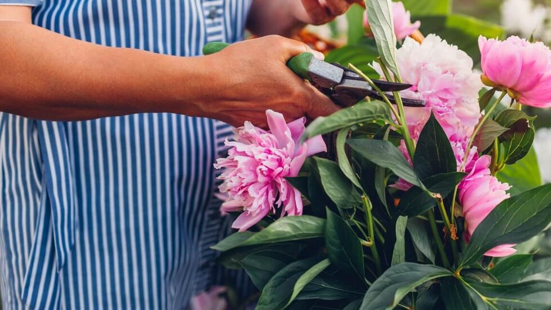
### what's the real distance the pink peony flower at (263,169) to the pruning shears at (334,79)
4.0 inches.

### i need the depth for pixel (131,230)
38.0 inches.

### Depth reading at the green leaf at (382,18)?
30.5 inches.

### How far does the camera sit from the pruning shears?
31.0 inches.

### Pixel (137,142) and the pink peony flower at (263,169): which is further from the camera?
Pixel (137,142).

